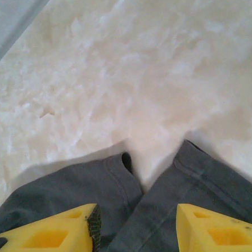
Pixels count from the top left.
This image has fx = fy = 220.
What is the projected distance from the fingertips to the t-shirt at column 64, row 190 along the approach direction?

111 mm

Compute the lateral displacement of the t-shirt at column 64, row 190 from the center of the fingertips.

75 mm left

